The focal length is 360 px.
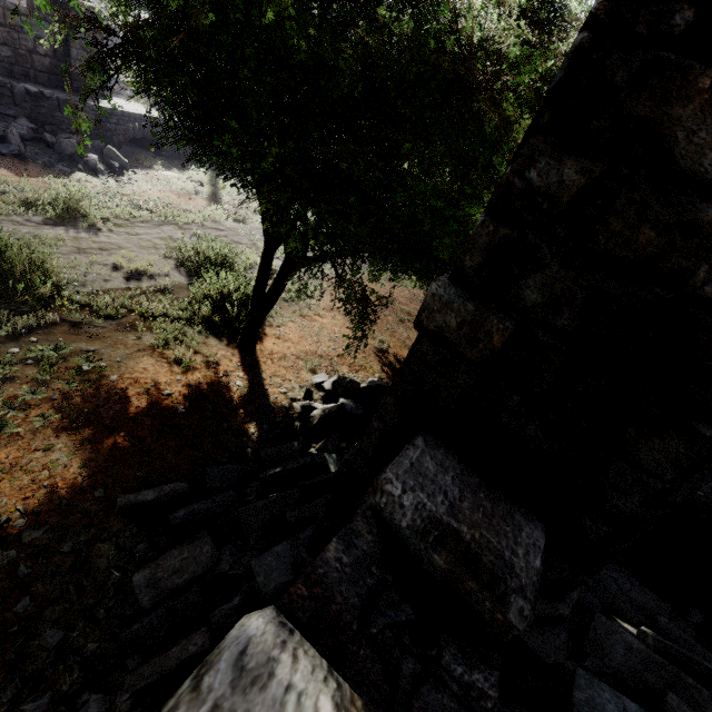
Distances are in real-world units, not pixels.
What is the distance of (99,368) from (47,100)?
12672mm

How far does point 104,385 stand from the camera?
5.11 m

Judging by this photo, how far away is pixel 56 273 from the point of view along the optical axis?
267 inches

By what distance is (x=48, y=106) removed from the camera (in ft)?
39.3

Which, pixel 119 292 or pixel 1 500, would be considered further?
pixel 119 292

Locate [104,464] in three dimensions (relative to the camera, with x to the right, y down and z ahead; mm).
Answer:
(-2978, 1282, 4207)

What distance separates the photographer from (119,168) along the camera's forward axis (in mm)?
12914

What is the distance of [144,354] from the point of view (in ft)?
19.5

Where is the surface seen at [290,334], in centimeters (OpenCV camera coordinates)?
(-150, -50, 819)

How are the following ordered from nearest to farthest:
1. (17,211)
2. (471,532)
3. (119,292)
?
(471,532) → (119,292) → (17,211)

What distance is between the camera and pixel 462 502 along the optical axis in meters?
1.70

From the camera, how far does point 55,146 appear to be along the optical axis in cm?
1145

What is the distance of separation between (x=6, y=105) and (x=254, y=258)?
9586mm

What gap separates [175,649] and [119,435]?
8.56ft

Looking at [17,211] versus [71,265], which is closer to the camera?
[71,265]

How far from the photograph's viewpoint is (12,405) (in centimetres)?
433

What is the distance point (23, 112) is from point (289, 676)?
17562mm

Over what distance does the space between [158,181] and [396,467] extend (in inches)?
611

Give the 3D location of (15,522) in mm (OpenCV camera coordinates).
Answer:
(-3291, 1605, 3436)

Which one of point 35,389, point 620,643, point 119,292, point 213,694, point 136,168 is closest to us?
point 213,694

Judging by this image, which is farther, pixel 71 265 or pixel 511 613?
pixel 71 265

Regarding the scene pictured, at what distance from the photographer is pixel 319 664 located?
929mm

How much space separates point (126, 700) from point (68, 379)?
3930 mm
